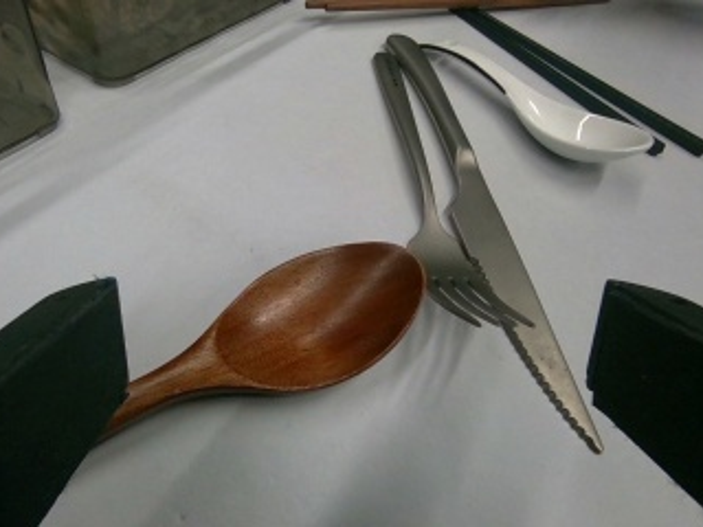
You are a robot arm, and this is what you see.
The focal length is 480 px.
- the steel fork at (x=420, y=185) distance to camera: 20 centimetres
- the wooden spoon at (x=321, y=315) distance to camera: 14 centimetres
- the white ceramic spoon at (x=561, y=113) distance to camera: 24 centimetres
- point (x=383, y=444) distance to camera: 13 centimetres
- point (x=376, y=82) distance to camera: 25 centimetres
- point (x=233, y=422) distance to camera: 13 centimetres
